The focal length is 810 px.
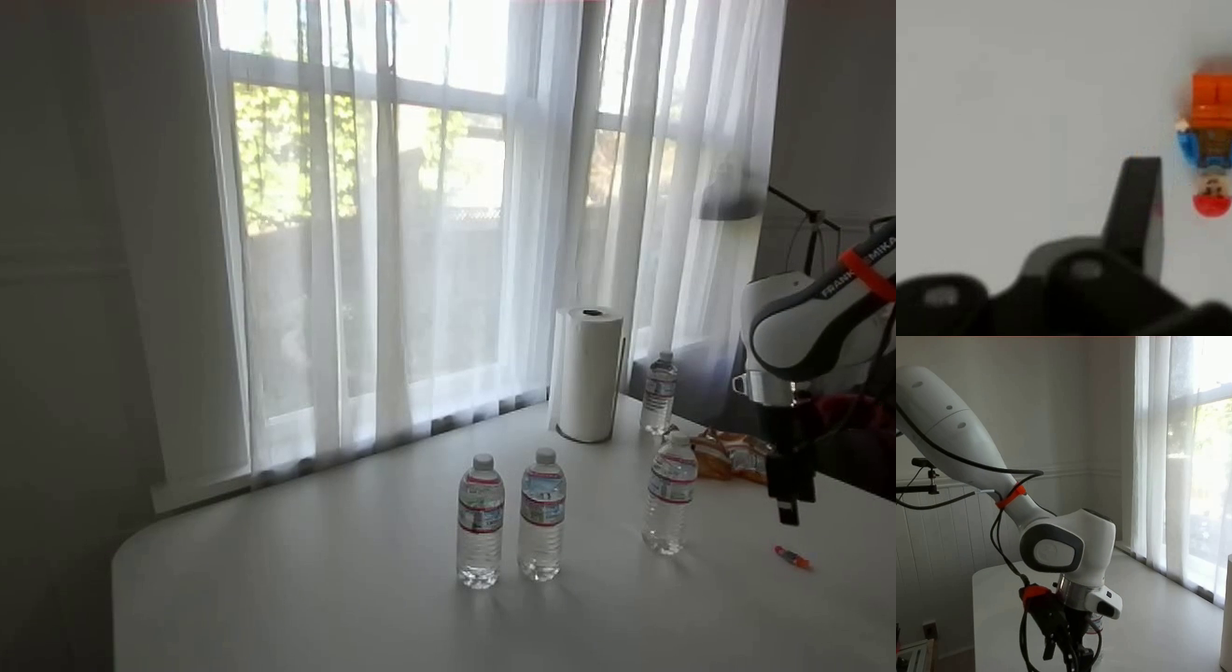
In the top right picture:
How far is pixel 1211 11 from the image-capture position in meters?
0.248

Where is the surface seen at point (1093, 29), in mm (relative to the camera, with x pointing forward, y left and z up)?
(254, -9, 43)

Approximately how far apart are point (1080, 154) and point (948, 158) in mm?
41

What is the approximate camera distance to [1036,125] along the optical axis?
0.261 m

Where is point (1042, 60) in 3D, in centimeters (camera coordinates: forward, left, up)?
(25.8, 0.6, 3.4)

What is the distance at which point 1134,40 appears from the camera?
25.3 cm

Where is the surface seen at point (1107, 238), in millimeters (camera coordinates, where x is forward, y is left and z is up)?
(129, -7, -11)

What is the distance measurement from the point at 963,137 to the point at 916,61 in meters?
0.028

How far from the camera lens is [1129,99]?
256 millimetres

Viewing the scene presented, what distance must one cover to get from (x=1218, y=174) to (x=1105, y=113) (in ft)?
0.133

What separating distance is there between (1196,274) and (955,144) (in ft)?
0.283

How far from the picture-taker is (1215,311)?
3.88 inches

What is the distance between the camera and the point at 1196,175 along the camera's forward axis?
0.254m

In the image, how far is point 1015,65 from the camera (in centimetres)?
26.0

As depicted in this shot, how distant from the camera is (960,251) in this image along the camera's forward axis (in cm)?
27.1

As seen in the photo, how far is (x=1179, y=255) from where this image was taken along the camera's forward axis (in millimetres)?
261

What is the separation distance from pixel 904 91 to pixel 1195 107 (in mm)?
91
